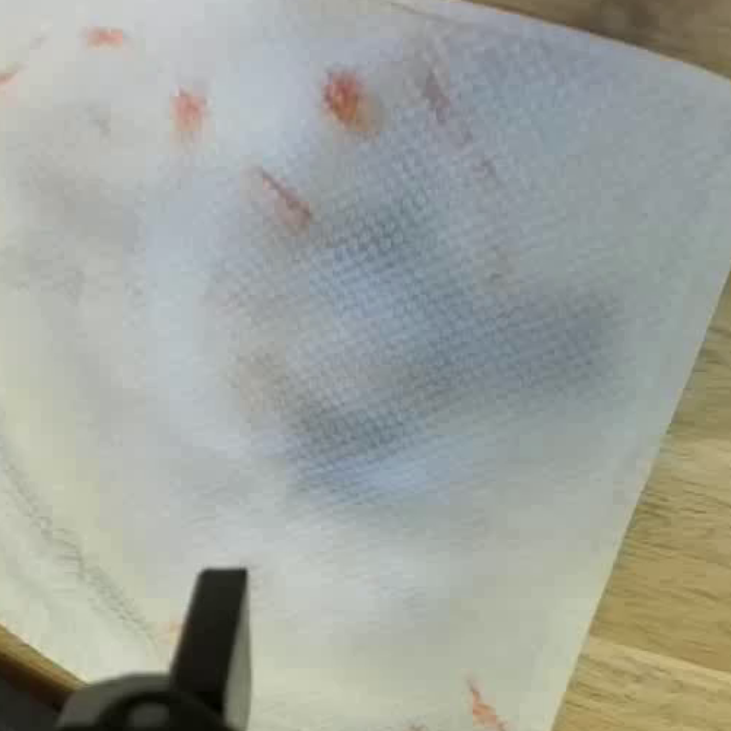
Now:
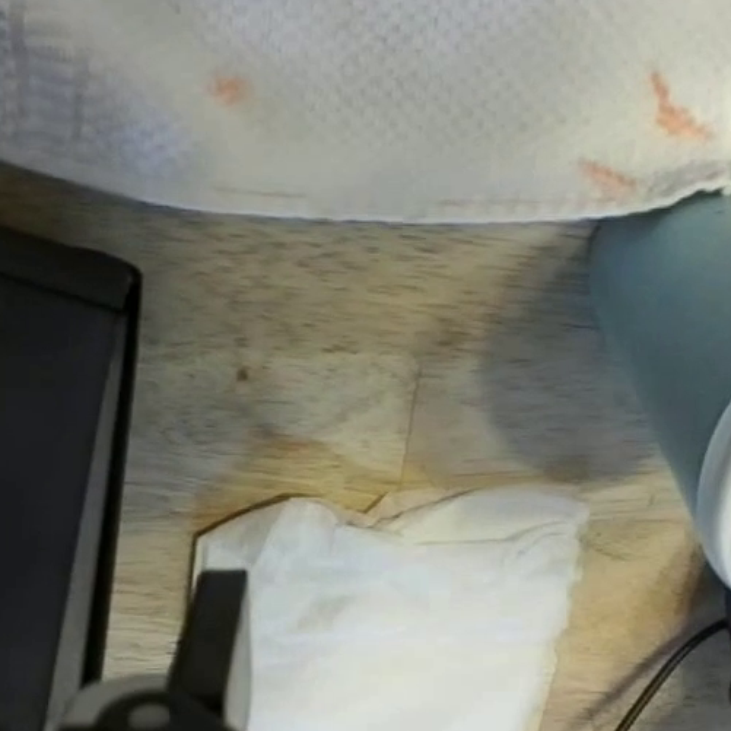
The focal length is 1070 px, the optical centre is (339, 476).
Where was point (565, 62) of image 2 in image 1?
[403, 662]
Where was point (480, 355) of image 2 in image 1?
out of view
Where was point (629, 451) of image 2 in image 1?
out of view
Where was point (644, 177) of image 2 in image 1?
out of view
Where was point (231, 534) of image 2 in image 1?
out of view
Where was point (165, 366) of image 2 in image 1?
out of view
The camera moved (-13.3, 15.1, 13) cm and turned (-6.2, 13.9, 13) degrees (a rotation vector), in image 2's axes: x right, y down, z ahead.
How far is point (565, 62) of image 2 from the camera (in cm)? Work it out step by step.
Same point in image 1: (403, 662)
Lens distortion: small
With the camera's turn undone = (403, 662) rotated by (6.2, -13.9, -13) degrees = (171, 557)
Shift in y = 557 - 62 = 495 px
Pixels from centre = 557 - 476 = 81 px
Depth = (focal length * move down - pixels from centre * move ahead) / shift = (1070 * 15.1 - 81 * 13) / 495 = (16157 - 1053) / 495 = 15104 / 495 = 30.5 cm
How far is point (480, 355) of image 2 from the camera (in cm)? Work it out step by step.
Same point in image 1: out of view, so can't triangulate
Depth ≈ 35.8 cm
